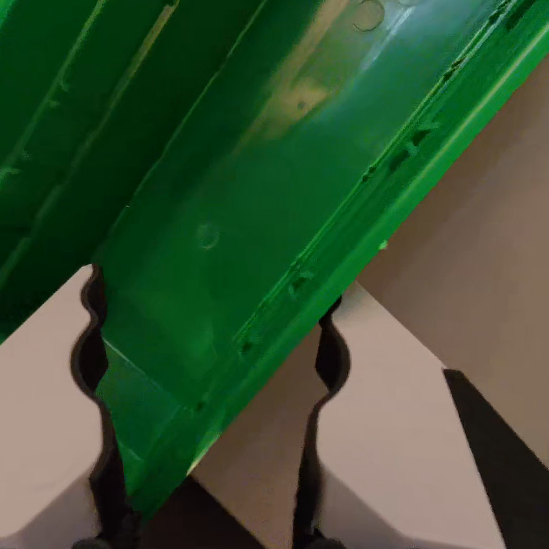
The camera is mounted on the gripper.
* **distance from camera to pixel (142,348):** 19.0 centimeters
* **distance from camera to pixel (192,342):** 18.7 centimeters
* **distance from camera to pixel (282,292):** 15.8 centimeters
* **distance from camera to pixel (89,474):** 6.3 centimeters
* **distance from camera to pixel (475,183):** 19.3 centimeters
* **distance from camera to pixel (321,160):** 17.7 centimeters
